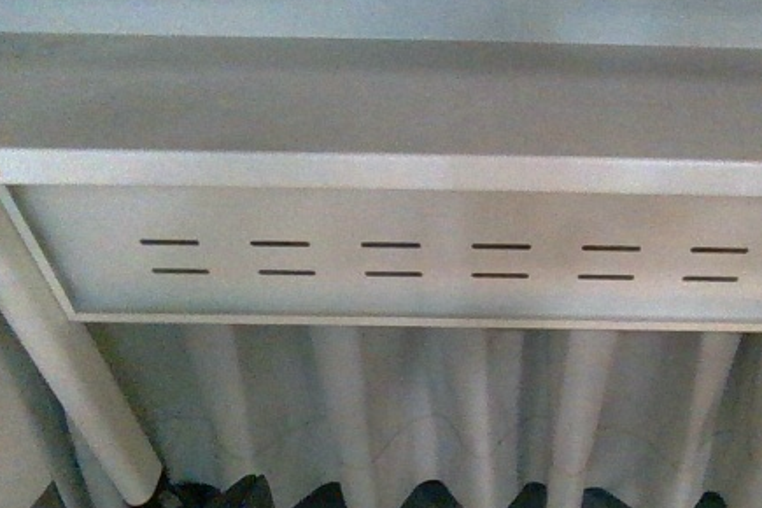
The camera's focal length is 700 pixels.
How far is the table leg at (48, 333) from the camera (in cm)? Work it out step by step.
Physical size ≈ 4.2 cm
Opposite edges: (25, 349), (69, 320)
Size in the image = √((69 - 25)² + (349 - 320)²) = 53 px
Depth = focal length × physical size / size in the image = 700 × 4.2 / 53 = 55.5 cm
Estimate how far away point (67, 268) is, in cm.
50.7
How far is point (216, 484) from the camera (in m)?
0.807
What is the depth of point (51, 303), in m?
0.532
